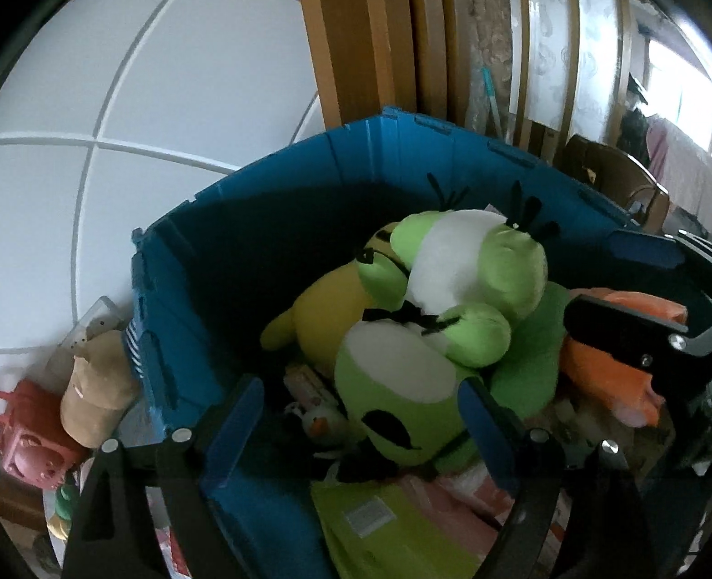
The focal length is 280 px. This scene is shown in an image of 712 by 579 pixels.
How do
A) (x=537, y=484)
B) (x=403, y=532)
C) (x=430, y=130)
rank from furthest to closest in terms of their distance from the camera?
1. (x=430, y=130)
2. (x=403, y=532)
3. (x=537, y=484)

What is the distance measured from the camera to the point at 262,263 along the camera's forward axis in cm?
38.4

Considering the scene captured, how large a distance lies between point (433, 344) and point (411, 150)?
0.303 meters

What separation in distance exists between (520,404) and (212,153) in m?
0.584

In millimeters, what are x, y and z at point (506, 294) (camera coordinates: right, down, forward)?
(87, 2, 146)

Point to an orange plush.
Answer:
(606, 377)

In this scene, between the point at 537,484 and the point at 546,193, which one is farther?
the point at 546,193

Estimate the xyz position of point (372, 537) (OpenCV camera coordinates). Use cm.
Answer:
(1.0, 14.7, 11.7)

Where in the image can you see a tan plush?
[95, 385]

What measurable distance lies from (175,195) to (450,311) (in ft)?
1.708

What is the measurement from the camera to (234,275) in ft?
1.198

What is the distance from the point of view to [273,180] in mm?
333

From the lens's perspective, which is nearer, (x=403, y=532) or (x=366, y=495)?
(x=403, y=532)

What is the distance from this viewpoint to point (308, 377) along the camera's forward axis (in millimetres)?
356

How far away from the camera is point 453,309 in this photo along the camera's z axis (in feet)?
0.484

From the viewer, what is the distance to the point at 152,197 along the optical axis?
0.395 m

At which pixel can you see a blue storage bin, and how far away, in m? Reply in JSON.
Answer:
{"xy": [250, 240], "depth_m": 0.355}

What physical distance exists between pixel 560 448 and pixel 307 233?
0.395 meters

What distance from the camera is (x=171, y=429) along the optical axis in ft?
0.350

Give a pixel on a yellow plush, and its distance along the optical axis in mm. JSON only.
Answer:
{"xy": [323, 308], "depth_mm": 294}

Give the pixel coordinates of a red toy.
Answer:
(27, 426)

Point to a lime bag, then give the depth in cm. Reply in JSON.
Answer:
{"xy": [390, 531], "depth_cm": 12.0}

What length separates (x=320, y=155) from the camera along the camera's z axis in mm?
352
